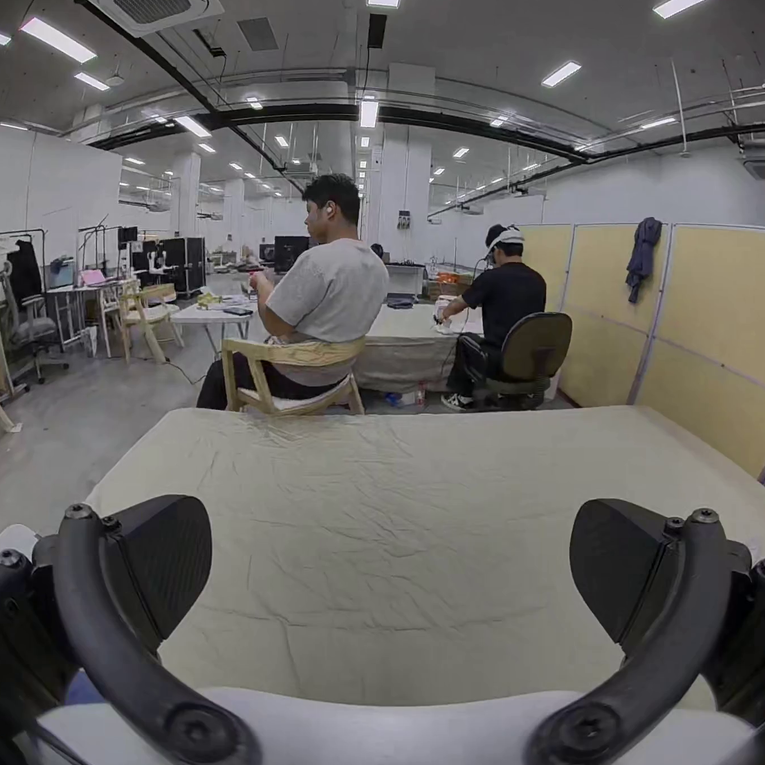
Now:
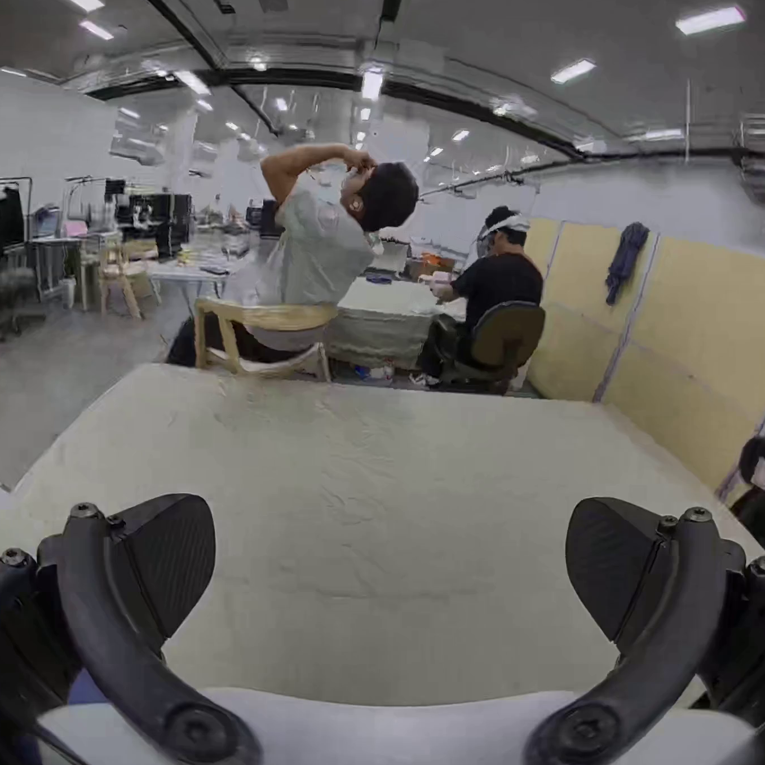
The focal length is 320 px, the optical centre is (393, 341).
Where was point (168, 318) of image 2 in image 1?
[193, 360]
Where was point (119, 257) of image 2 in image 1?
[138, 303]
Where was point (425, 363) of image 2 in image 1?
[455, 384]
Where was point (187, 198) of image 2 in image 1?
[200, 240]
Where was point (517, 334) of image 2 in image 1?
[545, 344]
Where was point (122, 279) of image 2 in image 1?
[143, 325]
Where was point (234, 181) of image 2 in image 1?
[244, 220]
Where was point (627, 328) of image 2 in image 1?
[653, 325]
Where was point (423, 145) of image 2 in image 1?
[426, 166]
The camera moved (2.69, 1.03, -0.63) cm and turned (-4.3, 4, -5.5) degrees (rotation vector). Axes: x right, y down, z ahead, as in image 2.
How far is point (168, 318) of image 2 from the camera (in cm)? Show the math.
Same point in image 1: (193, 360)
Lens distortion: too large to triangulate
Depth by eye ≈ 252.6 cm
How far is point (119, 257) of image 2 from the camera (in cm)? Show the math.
Same point in image 1: (138, 303)
Lens distortion: too large to triangulate
Depth by eye ≈ 208.6 cm
